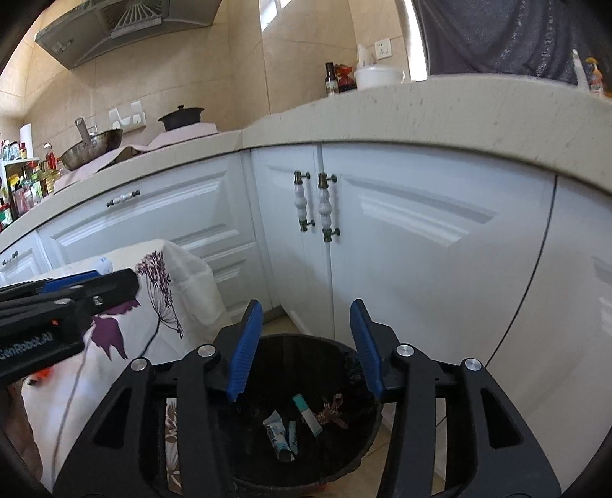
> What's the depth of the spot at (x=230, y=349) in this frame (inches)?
3.1 in, roughly.
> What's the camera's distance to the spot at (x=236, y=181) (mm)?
697 mm from the camera.
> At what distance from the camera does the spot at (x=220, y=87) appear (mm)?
Roughly 972 mm.
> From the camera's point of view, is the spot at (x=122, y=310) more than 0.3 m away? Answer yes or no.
No.
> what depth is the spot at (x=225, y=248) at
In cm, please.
I'd say 76.1 cm.
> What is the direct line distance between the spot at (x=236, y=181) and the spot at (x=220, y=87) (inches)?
About 28.6 in apart.
